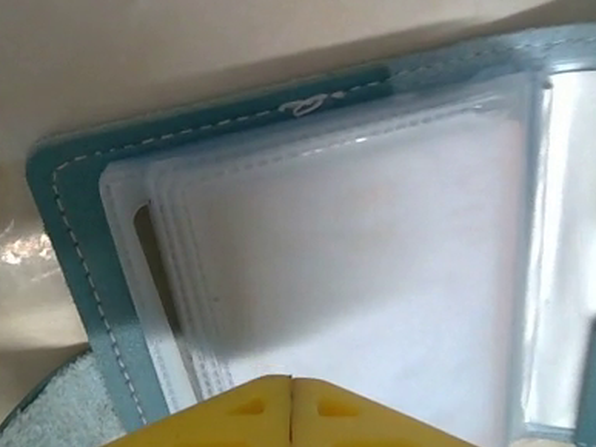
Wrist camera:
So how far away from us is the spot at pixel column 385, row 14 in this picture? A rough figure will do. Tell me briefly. Maybe 94 mm.
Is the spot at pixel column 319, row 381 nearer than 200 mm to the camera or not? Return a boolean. True
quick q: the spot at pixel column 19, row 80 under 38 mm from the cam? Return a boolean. False
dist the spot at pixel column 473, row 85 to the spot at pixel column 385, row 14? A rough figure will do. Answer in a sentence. It comes to 18 mm.
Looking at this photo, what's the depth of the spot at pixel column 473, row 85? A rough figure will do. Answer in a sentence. It's 96 mm away.
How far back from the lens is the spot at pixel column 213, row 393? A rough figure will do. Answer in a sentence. I'd say 108 mm.
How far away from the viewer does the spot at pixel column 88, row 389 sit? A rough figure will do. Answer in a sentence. The spot at pixel column 88, row 389 sits about 110 mm away.
